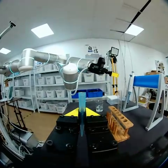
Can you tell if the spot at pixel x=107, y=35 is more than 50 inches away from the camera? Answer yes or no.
yes

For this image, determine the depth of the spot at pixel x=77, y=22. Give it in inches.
61.5 inches

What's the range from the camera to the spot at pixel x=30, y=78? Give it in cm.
196.5 centimeters

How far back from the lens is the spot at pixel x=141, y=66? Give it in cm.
252.8 centimeters

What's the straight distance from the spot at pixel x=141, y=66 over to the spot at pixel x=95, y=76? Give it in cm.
242.0 centimeters

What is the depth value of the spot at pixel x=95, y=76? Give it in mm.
1989 millimeters

